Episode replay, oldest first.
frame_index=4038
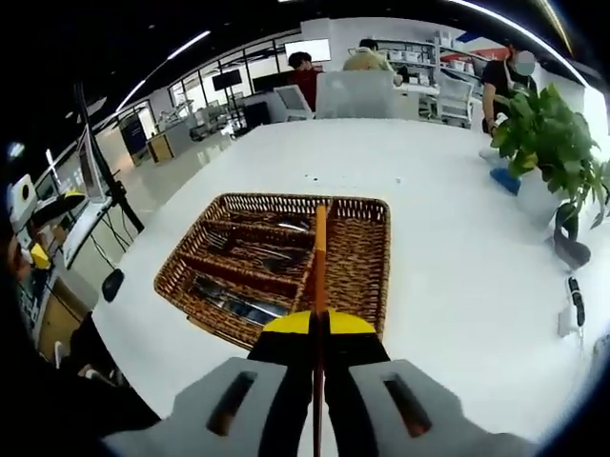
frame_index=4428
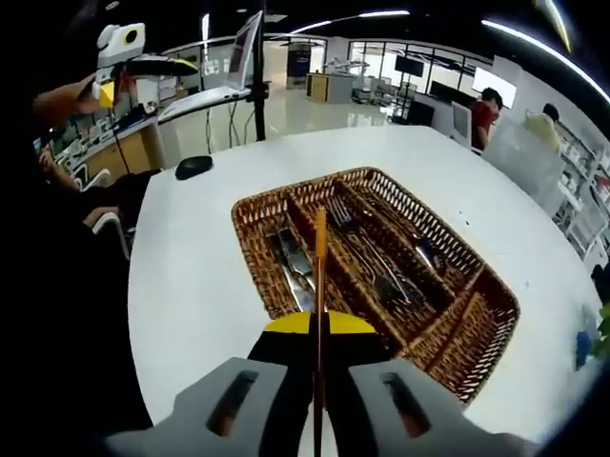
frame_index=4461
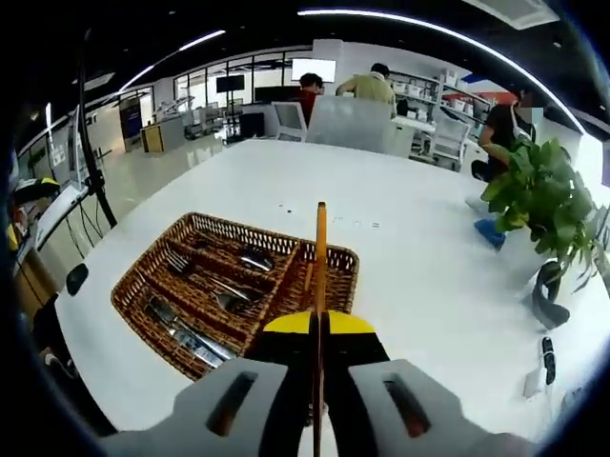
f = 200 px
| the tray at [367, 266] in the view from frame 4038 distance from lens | 0.28 m |
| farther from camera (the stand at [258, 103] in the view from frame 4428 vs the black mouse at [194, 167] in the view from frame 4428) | the stand |
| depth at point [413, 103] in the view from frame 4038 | 2.11 m |
